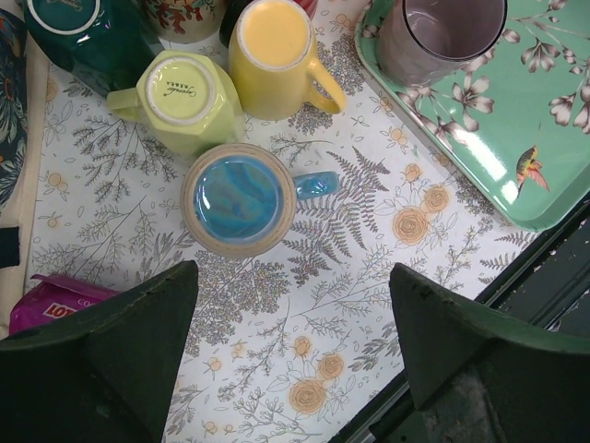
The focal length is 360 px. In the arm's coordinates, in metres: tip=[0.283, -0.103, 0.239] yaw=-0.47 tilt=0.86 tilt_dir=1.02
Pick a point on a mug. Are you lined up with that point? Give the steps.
Mug: pixel (241, 194)
Where the gripper would land if lowered vertically: (273, 242)
Error right in the image ≈ -0.027 m
Error up in the image ≈ 0.040 m
Image right, in the arm's axes = (cos(yaw), sin(yaw)) = (cos(-0.47), sin(-0.47)) = (0.892, -0.453)
Image up, in the arm's axes = (-sin(yaw), cos(yaw)) = (0.453, 0.892)
Move = error right * image right + error up * image up = -0.027 * (0.892, -0.453) + 0.040 * (0.453, 0.892) = (-0.006, 0.048) m
Goal = tip + move = (0.283, -0.103) + (-0.006, 0.048) = (0.277, -0.055) m
Distance to move = sqrt((-0.006)^2 + 0.048^2) = 0.048 m
Lined up (within 0.02 m)? 0.048 >= 0.02, so no
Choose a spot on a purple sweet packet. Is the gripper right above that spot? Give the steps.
Purple sweet packet: pixel (60, 295)
Where the gripper would land if lowered vertically: (273, 242)
Error right in the image ≈ -0.183 m
Error up in the image ≈ -0.046 m
Image right, in the arm's axes = (cos(yaw), sin(yaw)) = (cos(-0.47), sin(-0.47)) = (0.892, -0.453)
Image up, in the arm's axes = (-sin(yaw), cos(yaw)) = (0.453, 0.892)
Move = error right * image right + error up * image up = -0.183 * (0.892, -0.453) + (-0.046) * (0.453, 0.892) = (-0.184, 0.042) m
Goal = tip + move = (0.283, -0.103) + (-0.184, 0.042) = (0.099, -0.061) m
Distance to move = sqrt((-0.184)^2 + 0.042^2) = 0.189 m
Lined up (within 0.02 m)? 0.189 >= 0.02, so no
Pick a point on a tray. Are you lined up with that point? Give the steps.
Tray: pixel (509, 114)
Where the gripper would land if lowered vertically: (273, 242)
Error right in the image ≈ 0.255 m
Error up in the image ≈ 0.142 m
Image right, in the arm's axes = (cos(yaw), sin(yaw)) = (cos(-0.47), sin(-0.47)) = (0.892, -0.453)
Image up, in the arm's axes = (-sin(yaw), cos(yaw)) = (0.453, 0.892)
Move = error right * image right + error up * image up = 0.255 * (0.892, -0.453) + 0.142 * (0.453, 0.892) = (0.292, 0.011) m
Goal = tip + move = (0.283, -0.103) + (0.292, 0.011) = (0.575, -0.092) m
Distance to move = sqrt(0.292^2 + 0.011^2) = 0.292 m
Lined up (within 0.02 m)? 0.292 >= 0.02, so no
